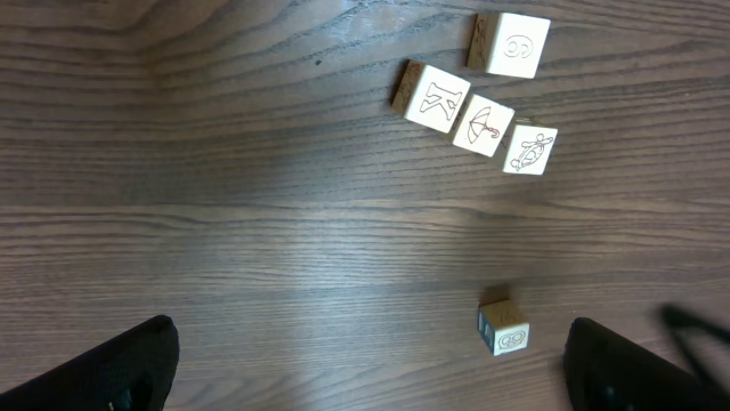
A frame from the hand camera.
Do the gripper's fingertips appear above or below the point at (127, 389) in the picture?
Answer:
above
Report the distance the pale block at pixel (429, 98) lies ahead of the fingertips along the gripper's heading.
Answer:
135 mm
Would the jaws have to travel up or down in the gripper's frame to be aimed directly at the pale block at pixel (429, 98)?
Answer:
up
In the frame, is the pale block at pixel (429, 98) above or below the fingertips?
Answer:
above
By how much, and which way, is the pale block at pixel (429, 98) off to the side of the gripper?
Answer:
34 mm right
